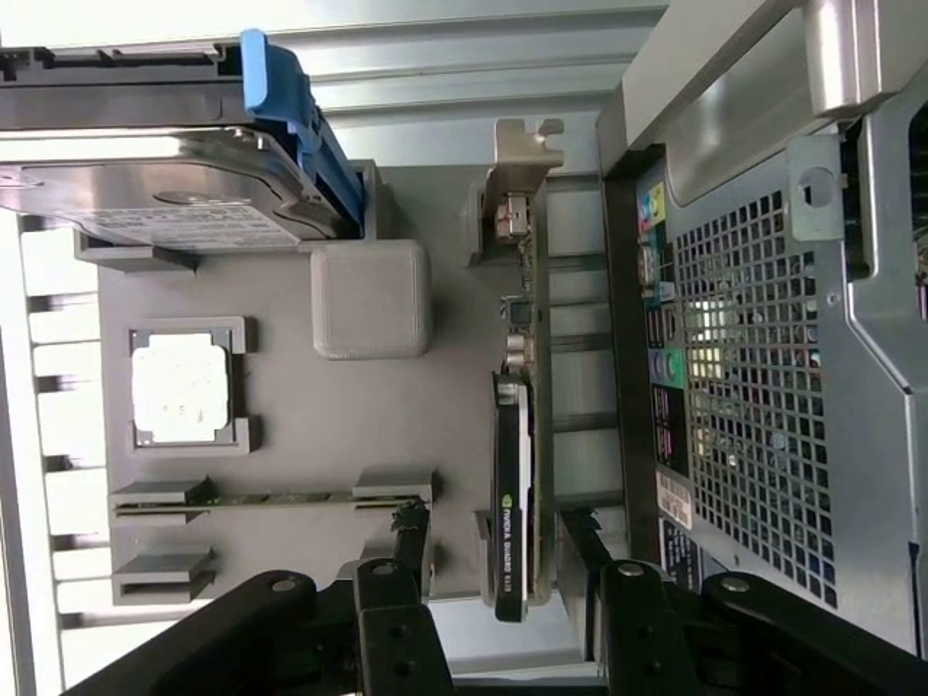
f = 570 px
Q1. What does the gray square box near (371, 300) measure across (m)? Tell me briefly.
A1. 0.029 m wide.

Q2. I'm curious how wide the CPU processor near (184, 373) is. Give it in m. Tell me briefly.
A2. 0.048 m or so.

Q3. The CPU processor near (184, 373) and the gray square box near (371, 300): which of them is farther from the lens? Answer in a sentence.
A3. It would be the CPU processor.

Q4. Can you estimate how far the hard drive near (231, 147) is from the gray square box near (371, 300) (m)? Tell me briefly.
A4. ~0.049 m

